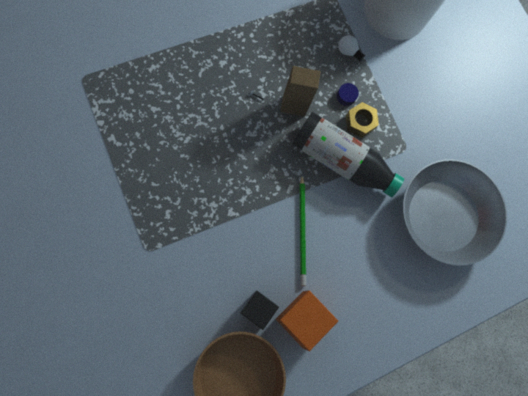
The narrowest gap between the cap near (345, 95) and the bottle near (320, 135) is 0.046 m.
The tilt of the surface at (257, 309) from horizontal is 0°.
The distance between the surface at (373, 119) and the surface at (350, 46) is 0.108 m.
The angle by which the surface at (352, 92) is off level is 0°.
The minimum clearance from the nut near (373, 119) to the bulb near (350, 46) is 0.064 m.
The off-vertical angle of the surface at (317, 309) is 90°.
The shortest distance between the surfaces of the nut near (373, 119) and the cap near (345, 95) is 0.008 m.
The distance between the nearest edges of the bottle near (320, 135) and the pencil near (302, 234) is 0.026 m.
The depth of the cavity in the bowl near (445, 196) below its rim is 0.034 m.
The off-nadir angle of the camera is 13°.
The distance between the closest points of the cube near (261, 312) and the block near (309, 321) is 0.007 m.
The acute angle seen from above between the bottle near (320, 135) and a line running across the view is 32°.
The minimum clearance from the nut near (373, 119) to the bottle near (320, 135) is 0.017 m.
